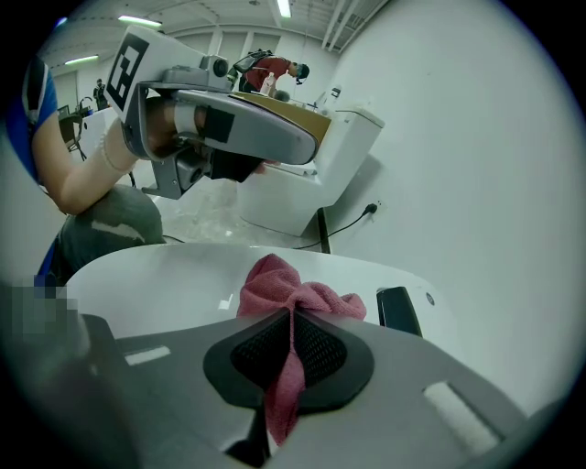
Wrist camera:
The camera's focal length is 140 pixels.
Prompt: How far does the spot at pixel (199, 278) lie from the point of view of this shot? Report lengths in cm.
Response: about 12.6 cm

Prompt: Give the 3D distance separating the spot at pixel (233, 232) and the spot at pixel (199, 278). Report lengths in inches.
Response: about 26.7 in

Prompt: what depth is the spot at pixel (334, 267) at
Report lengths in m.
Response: about 0.170 m

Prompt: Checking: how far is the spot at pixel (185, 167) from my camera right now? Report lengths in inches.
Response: about 3.9 in

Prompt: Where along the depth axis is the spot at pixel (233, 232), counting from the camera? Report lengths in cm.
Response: about 75.2 cm

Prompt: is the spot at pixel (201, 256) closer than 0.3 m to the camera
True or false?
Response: true

